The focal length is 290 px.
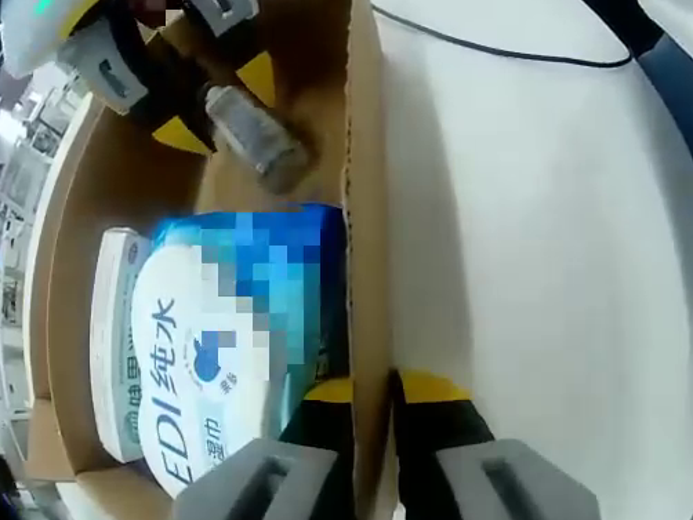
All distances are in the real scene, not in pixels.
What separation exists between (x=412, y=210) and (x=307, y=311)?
79 millimetres

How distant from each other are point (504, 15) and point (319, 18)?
0.166m

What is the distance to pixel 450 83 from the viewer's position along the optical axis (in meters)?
0.153

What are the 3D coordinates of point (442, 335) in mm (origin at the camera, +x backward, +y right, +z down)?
(-123, 42, 35)

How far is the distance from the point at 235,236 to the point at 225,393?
55 mm

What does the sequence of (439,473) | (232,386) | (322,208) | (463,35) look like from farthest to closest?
(463,35) > (322,208) > (232,386) > (439,473)

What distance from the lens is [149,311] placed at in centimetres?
9.4

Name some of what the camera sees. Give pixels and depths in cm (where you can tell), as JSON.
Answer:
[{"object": "black cable", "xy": [503, 53]}, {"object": "white table", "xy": [544, 266], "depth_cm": 11.5}, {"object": "wipes pack", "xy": [218, 351], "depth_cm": 8.2}, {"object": "open cardboard shoe box", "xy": [365, 159]}]

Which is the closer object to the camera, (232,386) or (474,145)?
(232,386)

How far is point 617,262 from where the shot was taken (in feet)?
0.332

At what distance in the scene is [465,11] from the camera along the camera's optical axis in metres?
0.168

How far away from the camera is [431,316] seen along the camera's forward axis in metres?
0.126

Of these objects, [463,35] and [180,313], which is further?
[463,35]

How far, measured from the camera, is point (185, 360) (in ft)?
0.277

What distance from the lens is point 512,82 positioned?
5.53 inches

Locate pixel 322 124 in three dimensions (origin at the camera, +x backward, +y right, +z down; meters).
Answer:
(-0.168, -0.017, -0.084)

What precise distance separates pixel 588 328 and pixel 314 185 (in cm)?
16.4

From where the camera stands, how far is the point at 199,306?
88 mm
